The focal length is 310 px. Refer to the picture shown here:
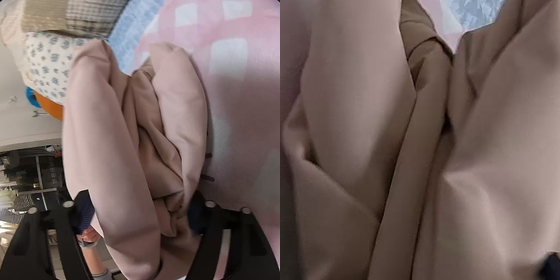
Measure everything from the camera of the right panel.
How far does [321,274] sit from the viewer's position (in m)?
0.087

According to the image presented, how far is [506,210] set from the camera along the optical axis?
0.083 meters

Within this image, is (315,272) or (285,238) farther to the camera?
(285,238)

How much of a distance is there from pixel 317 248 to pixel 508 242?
0.195 feet

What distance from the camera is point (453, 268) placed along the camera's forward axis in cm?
7.9

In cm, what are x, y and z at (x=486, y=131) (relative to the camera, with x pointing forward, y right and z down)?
(8.3, 1.8, -0.2)

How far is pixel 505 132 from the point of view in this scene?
0.083 m

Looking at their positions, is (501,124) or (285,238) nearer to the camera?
(501,124)

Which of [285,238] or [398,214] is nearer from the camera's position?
[398,214]

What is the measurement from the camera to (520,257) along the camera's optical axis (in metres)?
0.085

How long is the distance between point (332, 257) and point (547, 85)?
0.273 ft

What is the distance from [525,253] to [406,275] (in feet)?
0.122

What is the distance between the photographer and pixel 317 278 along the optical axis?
0.284ft

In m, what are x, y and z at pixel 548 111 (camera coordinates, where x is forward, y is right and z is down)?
(0.086, 0.037, -0.009)

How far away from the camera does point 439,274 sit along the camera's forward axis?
0.080 m

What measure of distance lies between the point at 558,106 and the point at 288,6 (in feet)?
0.378

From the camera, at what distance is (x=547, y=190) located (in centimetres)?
8.7

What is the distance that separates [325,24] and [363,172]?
4.9cm

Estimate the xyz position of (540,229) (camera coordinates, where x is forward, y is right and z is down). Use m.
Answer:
(0.087, 0.037, 0.027)

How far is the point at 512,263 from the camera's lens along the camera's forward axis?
0.083 metres
